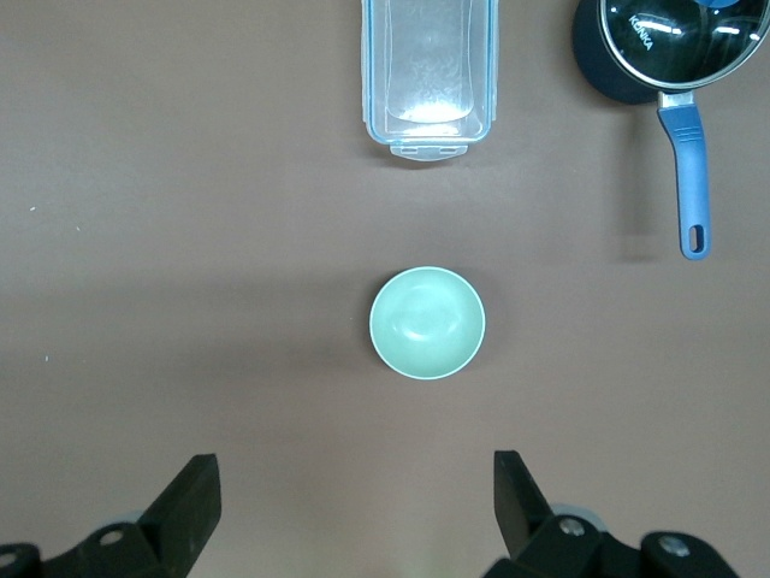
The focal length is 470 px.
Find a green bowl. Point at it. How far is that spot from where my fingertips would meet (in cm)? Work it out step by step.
Where the fingertips would meet: pixel (357, 460), depth ~ 16.4 cm
Green bowl: pixel (426, 319), depth ~ 57.8 cm
Forward = object depth - fingertip depth = 57.8 - 16.4 = 41.4 cm
Right of the fingertips ~ 5.8 cm
Down from the fingertips ~ -2.4 cm
Total distance = sqrt(forward**2 + right**2 + down**2) = sqrt(41.4**2 + 5.8**2 + (-2.4)**2) = 41.9 cm
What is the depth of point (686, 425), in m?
0.61
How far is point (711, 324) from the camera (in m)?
0.59
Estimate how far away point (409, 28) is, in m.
0.48
